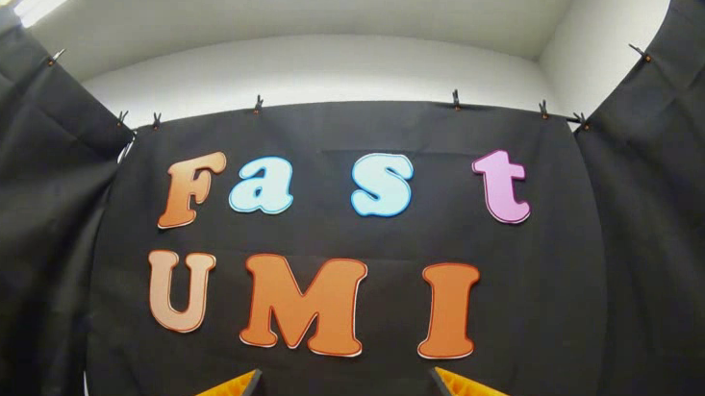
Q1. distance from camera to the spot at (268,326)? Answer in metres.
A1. approx. 0.706 metres

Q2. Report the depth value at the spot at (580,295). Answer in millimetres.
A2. approx. 642 millimetres

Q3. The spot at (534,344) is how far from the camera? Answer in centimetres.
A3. approx. 60.7 centimetres

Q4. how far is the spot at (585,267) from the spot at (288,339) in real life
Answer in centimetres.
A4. approx. 82.8 centimetres

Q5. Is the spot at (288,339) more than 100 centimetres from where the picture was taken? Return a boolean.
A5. false

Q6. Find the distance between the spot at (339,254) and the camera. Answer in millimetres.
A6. approx. 771 millimetres

